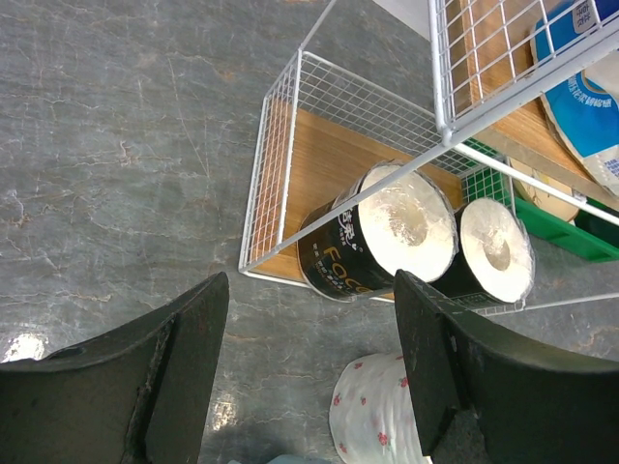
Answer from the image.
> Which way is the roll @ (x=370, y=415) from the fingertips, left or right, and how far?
46 mm right
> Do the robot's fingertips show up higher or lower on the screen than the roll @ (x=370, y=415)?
higher
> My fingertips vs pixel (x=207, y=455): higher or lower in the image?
higher
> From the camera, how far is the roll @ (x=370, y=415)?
approx. 296 mm
